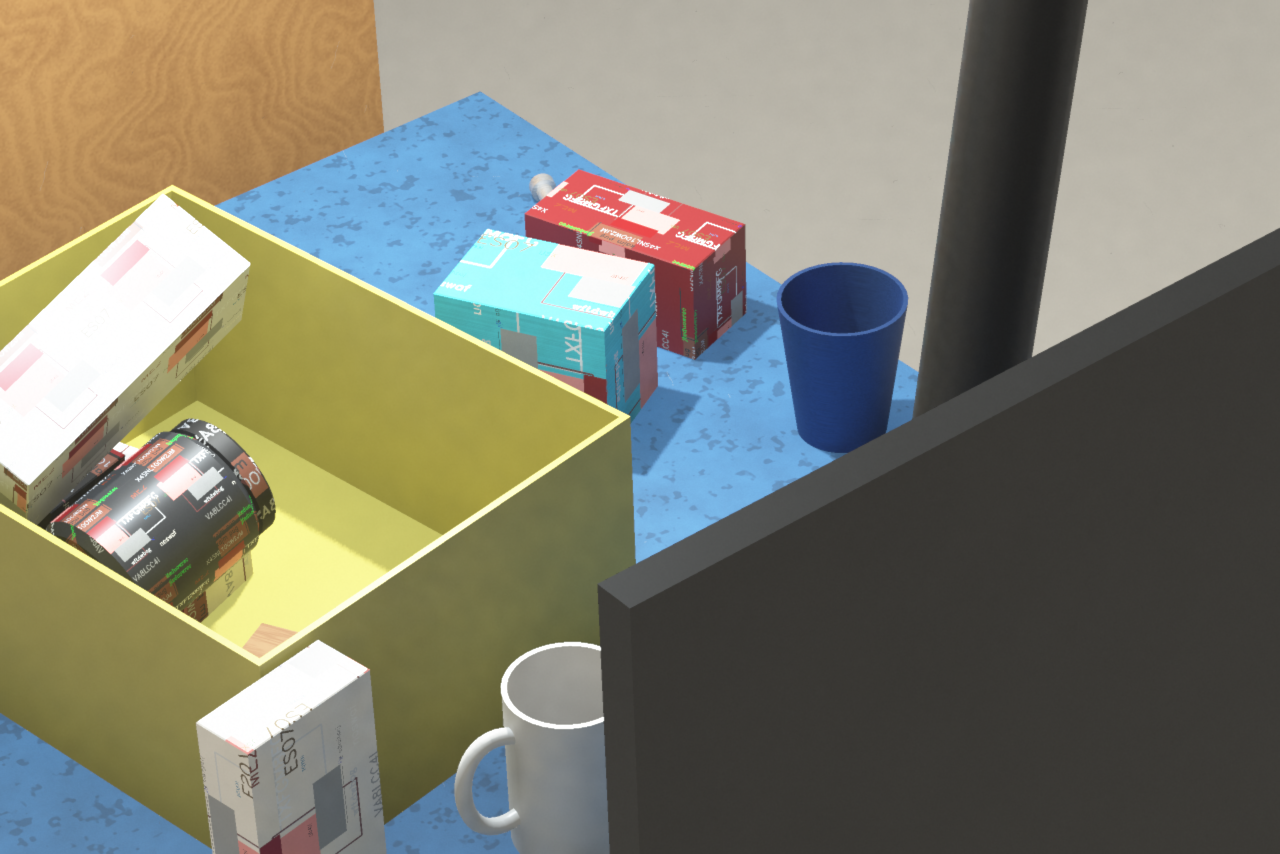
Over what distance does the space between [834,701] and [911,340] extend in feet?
8.86

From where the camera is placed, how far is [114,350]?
2229 millimetres

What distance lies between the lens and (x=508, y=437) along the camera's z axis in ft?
7.59

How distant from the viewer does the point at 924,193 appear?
448.8 cm

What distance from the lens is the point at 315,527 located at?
2.42 meters

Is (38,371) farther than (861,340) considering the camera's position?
No

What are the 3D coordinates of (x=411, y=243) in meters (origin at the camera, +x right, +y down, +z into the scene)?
(-0.163, -0.131, 2.696)

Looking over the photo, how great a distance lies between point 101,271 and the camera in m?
2.25

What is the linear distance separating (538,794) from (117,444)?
0.42 metres

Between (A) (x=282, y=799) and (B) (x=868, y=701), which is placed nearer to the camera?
(B) (x=868, y=701)

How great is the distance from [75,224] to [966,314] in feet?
3.62

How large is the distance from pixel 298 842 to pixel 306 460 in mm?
466

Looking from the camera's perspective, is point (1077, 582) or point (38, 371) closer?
point (1077, 582)

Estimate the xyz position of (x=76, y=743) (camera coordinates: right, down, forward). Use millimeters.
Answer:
(-333, 187, 2239)

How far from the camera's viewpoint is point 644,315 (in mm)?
2490

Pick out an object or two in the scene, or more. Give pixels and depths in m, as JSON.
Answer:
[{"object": "jar", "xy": [173, 513], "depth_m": 2.209}, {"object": "cup", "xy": [842, 351], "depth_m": 2.416}]

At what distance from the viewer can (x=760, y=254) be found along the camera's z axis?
4.39 metres

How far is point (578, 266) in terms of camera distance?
8.157ft
